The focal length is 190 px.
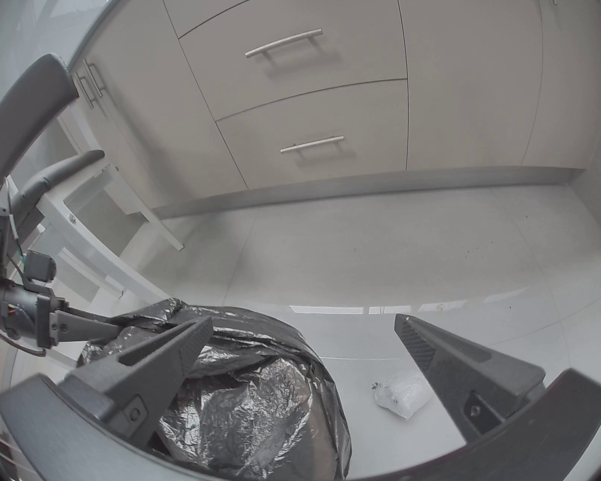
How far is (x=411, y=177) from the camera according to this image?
0.509 m

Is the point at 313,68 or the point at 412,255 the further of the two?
the point at 412,255

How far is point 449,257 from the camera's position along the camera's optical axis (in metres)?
0.380

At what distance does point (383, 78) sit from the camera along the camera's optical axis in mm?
281

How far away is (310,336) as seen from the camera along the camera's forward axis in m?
0.366

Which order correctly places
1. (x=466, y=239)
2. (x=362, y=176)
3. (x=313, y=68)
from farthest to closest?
(x=362, y=176) > (x=466, y=239) > (x=313, y=68)

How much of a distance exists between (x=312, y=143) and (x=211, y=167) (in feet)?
1.021

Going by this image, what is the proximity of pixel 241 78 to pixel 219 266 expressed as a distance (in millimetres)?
495

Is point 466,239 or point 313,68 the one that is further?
point 466,239

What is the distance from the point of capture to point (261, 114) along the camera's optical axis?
0.379 meters

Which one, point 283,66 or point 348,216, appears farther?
point 348,216

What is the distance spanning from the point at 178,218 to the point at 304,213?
0.620 m

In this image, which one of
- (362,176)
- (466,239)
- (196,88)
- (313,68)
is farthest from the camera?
(362,176)

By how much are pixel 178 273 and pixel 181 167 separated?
348 mm

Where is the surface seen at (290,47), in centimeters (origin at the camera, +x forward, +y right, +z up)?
(25.8, -1.9, 36.3)

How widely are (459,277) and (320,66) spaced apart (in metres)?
0.521

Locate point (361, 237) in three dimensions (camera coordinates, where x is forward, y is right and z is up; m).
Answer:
(0.486, 0.159, 0.006)

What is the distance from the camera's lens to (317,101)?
0.342 meters

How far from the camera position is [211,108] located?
0.374 metres

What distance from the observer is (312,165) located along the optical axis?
1.547 feet

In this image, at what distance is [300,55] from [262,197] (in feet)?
1.518

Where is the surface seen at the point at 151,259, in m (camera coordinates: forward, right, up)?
(0.664, -0.607, -0.090)

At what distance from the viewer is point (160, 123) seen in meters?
0.406
